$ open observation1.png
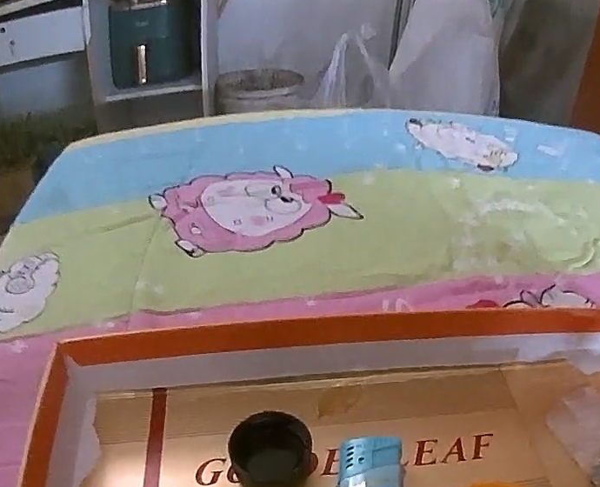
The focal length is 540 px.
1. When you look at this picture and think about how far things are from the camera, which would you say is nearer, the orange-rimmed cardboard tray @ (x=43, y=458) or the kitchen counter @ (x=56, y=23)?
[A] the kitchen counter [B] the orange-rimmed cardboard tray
B
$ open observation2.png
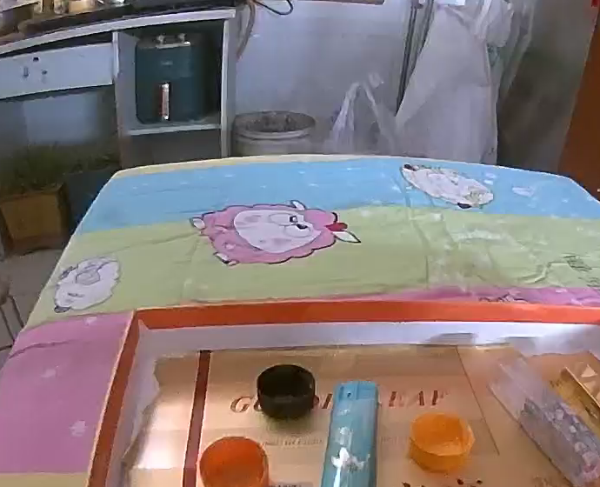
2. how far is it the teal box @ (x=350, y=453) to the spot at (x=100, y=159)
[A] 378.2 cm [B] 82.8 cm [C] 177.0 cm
C
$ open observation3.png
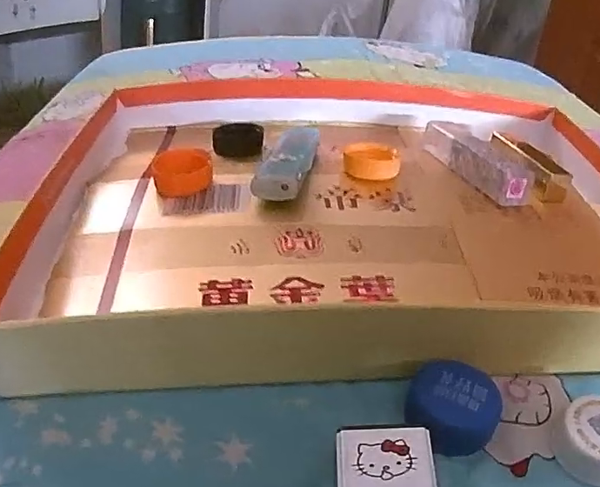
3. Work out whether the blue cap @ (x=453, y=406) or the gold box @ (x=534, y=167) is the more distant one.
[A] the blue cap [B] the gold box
B
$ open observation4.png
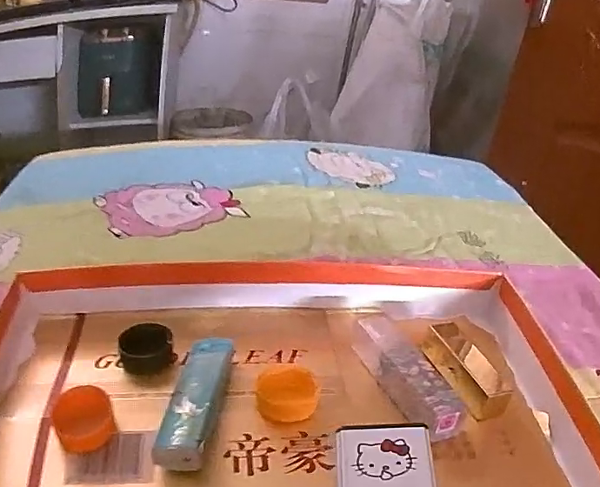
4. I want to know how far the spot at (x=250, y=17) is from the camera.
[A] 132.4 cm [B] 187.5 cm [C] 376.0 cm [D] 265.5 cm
B
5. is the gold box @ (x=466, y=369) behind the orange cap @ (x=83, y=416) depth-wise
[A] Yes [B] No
A
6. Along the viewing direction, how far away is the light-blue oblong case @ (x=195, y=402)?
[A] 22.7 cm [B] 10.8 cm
A
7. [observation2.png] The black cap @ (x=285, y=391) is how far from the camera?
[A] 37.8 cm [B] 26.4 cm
B
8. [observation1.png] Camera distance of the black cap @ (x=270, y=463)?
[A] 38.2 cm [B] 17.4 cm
B
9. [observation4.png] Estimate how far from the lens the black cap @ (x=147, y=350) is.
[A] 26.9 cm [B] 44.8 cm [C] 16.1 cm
A
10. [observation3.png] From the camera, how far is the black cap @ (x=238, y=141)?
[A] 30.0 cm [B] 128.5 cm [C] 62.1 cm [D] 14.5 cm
A
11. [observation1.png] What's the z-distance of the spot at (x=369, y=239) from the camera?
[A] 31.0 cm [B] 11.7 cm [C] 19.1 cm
A
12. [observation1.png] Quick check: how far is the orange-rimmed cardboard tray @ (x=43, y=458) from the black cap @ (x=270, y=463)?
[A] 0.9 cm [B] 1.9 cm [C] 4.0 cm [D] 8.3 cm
D
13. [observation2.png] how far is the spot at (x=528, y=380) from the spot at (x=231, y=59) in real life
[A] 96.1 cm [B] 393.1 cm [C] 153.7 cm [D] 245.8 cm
C
